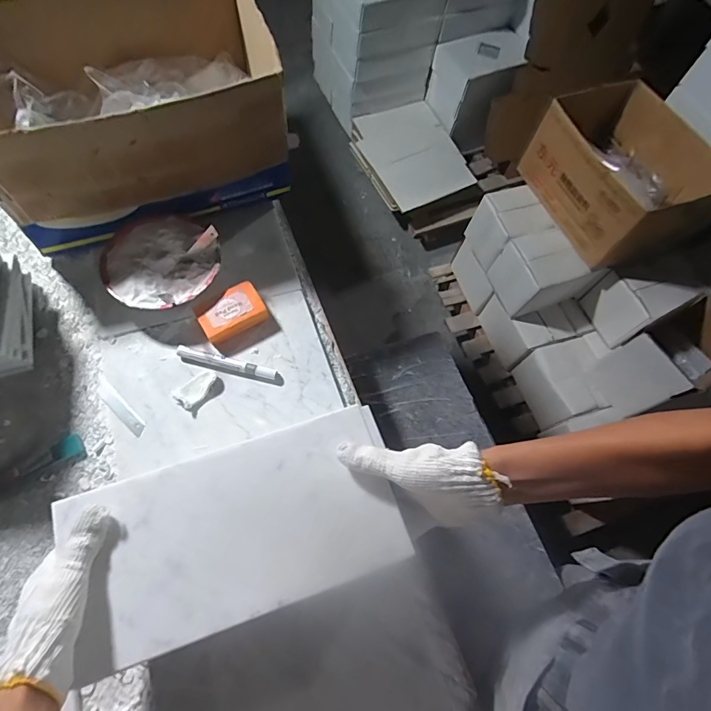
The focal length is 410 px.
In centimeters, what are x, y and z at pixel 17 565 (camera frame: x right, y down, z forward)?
(-40.8, 25.3, 45.8)

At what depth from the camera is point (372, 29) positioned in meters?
1.476

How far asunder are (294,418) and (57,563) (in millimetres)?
293

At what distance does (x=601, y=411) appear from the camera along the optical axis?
118.4cm

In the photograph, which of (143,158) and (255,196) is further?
(255,196)

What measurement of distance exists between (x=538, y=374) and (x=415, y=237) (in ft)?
2.434

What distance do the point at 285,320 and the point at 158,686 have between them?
47.0 centimetres

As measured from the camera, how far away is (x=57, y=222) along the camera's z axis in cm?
57.4

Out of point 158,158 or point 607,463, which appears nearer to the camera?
point 607,463

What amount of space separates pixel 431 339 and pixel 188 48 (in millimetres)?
1080

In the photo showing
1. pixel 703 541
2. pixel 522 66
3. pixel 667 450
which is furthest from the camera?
pixel 522 66

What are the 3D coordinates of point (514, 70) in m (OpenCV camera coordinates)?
(0.554, -1.003, 1.509)

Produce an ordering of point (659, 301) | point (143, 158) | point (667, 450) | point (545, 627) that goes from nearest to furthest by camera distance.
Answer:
point (667, 450)
point (545, 627)
point (143, 158)
point (659, 301)

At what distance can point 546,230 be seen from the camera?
3.934 feet

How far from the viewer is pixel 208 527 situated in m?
0.357

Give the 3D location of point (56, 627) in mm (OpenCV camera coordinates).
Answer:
(-227, 207, 288)

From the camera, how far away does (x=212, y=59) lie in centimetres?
73.1

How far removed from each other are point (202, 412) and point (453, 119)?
1639 mm

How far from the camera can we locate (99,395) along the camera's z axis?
0.549 meters

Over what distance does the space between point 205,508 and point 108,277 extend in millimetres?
393

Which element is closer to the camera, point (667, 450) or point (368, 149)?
point (667, 450)

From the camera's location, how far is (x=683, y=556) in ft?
0.719

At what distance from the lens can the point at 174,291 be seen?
57.6cm
